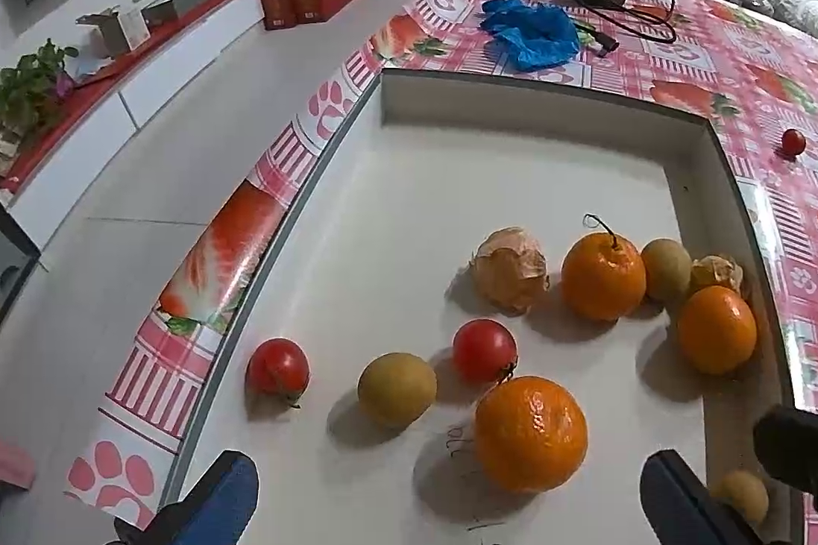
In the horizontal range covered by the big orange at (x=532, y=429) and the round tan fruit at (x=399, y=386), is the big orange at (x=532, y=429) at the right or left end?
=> right
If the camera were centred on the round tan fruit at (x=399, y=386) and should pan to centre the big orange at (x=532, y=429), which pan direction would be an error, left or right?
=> left
